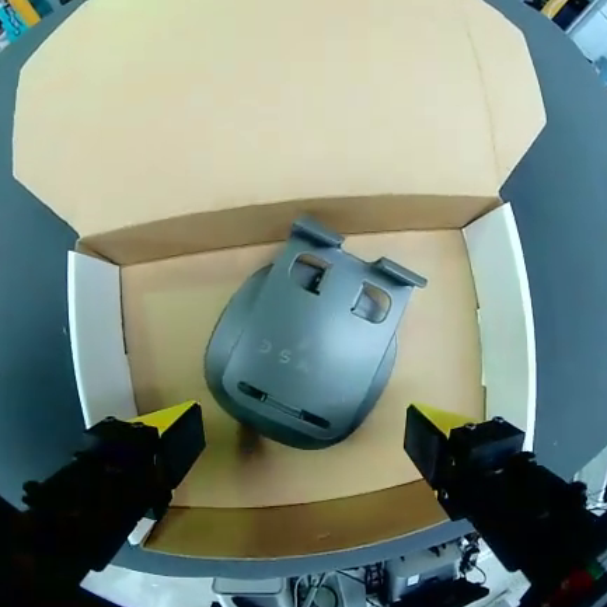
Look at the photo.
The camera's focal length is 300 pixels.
Q1. Is the phone stand at pixel (300, 348) narrow enough for fingers limited to a 5.6 cm opening?
(a) Yes
(b) No
A1. (b)

Q2. Is the box at pixel (262, 126) located up or down from the phone stand at pixel (300, 348), as seen in the picture?
(a) up
(b) down
A2. (a)

